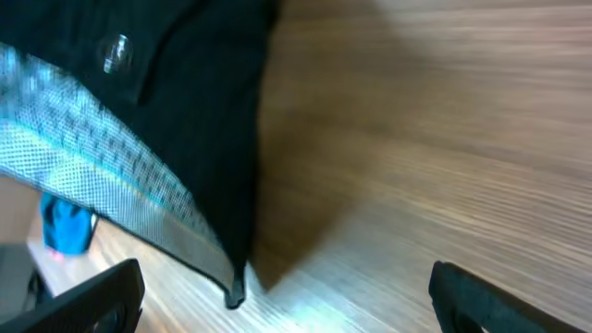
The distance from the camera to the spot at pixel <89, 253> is 0.534 m.
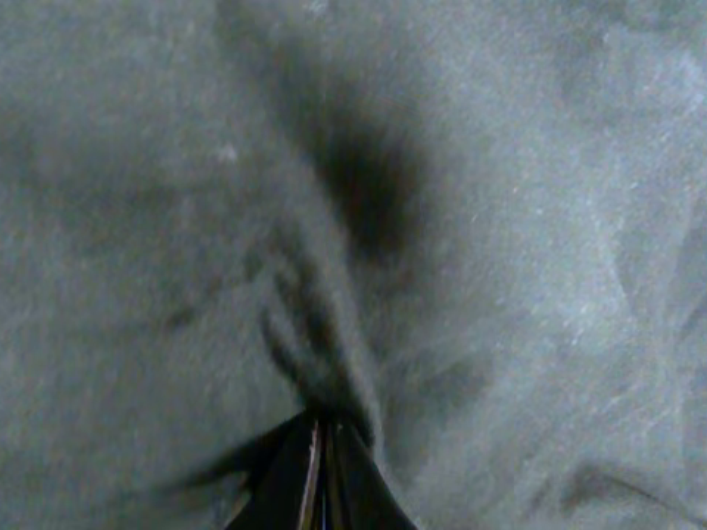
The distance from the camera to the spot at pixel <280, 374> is 0.093 m.
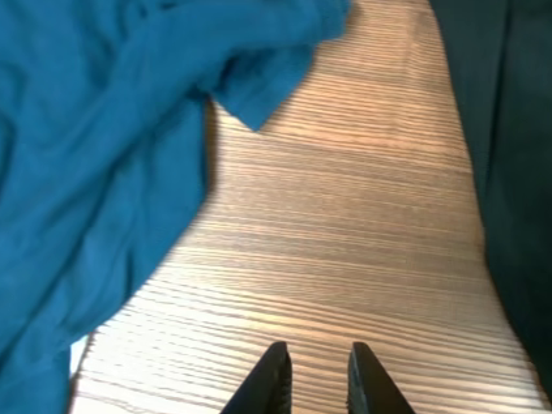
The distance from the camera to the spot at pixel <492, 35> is 0.274 m.
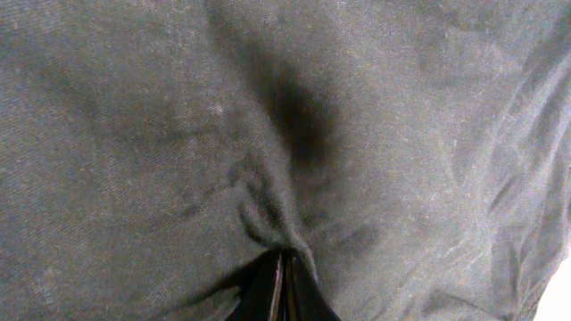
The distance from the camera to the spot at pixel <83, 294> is 0.069 m.
